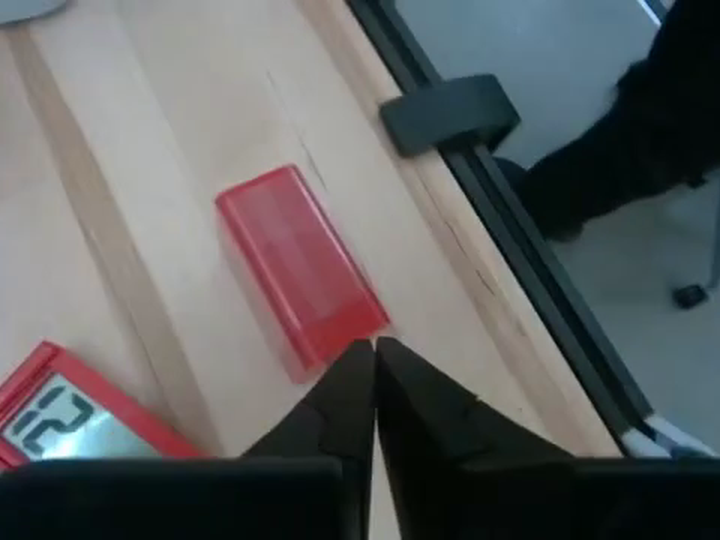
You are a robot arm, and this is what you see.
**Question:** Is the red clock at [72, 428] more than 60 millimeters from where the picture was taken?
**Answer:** Yep.

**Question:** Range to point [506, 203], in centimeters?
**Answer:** About 21 centimeters from the camera.

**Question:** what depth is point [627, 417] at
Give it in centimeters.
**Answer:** Roughly 19 centimeters.

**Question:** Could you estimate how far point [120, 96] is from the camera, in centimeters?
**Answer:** 19 centimeters, roughly.

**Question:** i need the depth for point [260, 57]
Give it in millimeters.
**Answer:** I'd say 207 millimeters.

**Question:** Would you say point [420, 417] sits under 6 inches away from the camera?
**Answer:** Yep.

